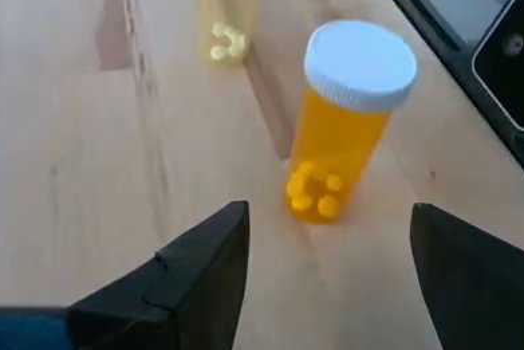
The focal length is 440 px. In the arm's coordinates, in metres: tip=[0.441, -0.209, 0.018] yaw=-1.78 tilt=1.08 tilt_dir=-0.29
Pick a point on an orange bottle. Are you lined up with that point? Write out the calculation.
Orange bottle: at (346, 117)
Going straight down, the gripper lands at: (318, 275)
Offset right in the image ≈ -0.002 m
Offset up in the image ≈ 0.015 m
Image right, in the arm's axes = (cos(yaw), sin(yaw)) = (cos(-1.78), sin(-1.78)) = (-0.208, -0.978)
Image up, in the arm's axes = (-sin(yaw), cos(yaw)) = (0.978, -0.208)
Move = offset right × image right + offset up × image up = -0.002 × (-0.208, -0.978) + 0.015 × (0.978, -0.208) = (0.015, -0.001) m
New position = tip + move = (0.441, -0.209) + (0.015, -0.001) = (0.456, -0.210) m
Distance to move = √(0.015² + (-0.001)²) = 0.015 m
Lined up (within 0.02 m)? 0.015 < 0.02, so yes
